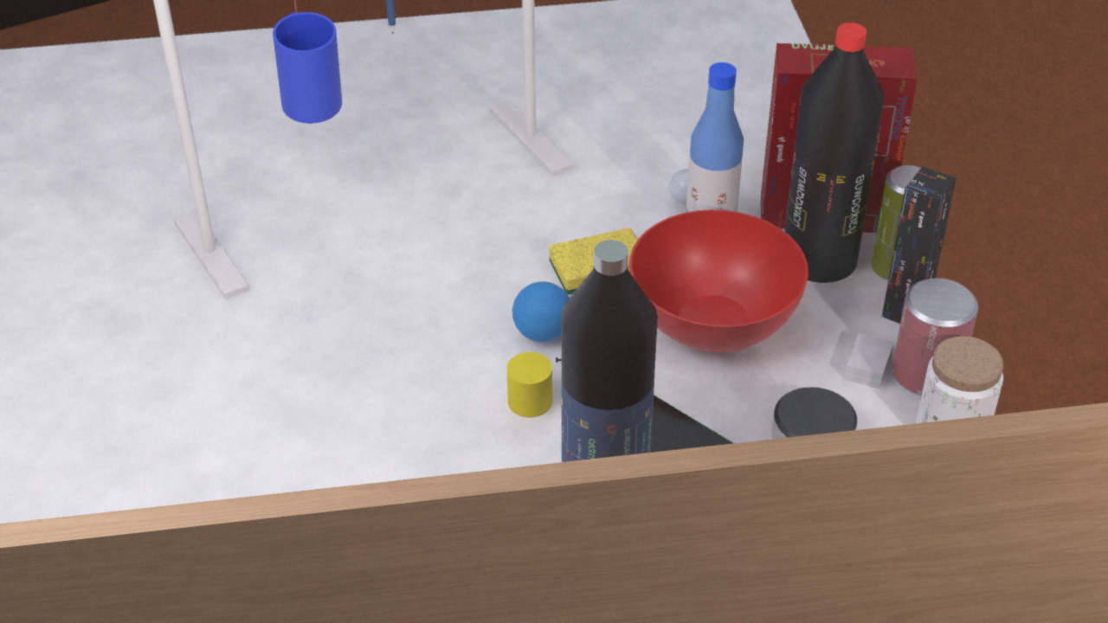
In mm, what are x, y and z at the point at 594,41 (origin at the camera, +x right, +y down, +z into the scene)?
(55, -371, 2217)

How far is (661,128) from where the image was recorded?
206.9 cm

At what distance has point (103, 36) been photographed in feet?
12.661

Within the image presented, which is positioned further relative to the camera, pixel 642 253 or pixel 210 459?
pixel 642 253

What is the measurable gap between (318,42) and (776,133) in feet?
1.719

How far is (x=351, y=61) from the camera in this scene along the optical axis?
2.185 meters

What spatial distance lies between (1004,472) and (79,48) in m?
1.546

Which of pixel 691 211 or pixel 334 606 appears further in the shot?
pixel 691 211

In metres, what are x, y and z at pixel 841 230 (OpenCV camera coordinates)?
(0.321, -0.090, 1.797)

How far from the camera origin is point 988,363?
159.6cm

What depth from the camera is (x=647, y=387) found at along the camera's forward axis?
1.492m

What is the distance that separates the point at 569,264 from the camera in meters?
1.837

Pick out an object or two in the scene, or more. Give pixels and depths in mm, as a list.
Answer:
- bottle [716, 147]: 1797 mm
- mug [307, 67]: 1721 mm

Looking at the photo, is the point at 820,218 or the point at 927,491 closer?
the point at 927,491

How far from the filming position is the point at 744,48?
220.4 cm

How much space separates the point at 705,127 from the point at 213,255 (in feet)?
1.922

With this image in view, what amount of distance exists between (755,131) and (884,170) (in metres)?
0.256

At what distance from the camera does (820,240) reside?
1.807m
